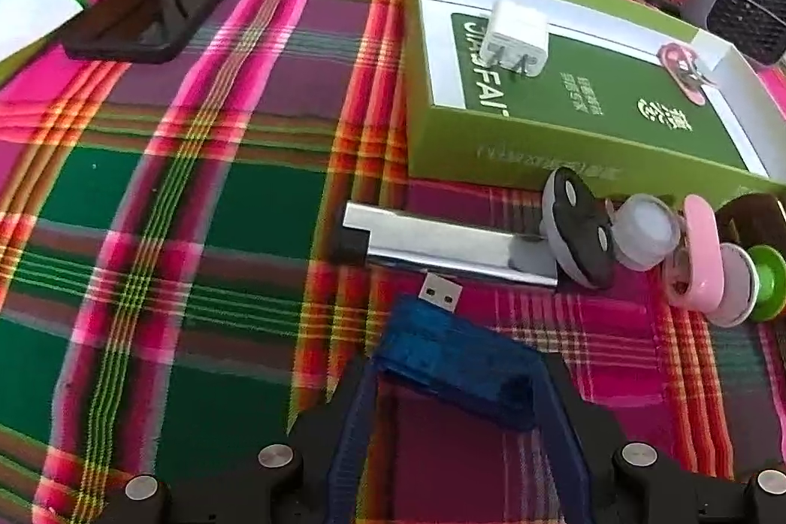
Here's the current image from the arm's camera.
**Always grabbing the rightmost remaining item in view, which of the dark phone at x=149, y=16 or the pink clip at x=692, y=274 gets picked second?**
The dark phone.

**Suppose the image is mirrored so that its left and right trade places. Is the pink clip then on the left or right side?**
Left.

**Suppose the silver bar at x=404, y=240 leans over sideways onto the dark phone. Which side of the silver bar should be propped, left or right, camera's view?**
Left.

